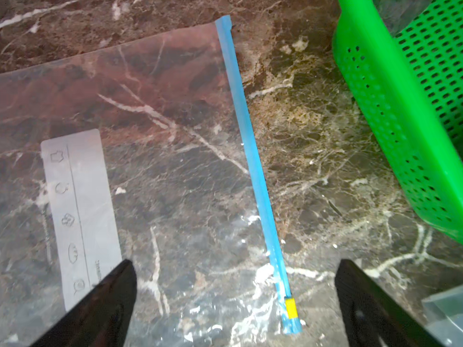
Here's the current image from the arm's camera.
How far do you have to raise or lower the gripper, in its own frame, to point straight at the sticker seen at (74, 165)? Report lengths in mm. The up/down move of the end effector in its own frame that lines it up with the sticker seen at (74, 165) is 25 millimeters down.
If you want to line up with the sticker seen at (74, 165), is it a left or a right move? It's left for the sticker seen at (74, 165).
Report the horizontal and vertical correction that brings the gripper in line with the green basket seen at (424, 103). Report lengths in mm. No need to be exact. Correction is 93 millimeters to the right and 52 millimeters up.
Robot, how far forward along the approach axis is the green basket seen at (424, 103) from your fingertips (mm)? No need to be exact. About 46 millimeters, forward only.
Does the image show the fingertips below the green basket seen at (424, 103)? Yes.
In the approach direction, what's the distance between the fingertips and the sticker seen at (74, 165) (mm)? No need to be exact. Estimated 114 millimeters.
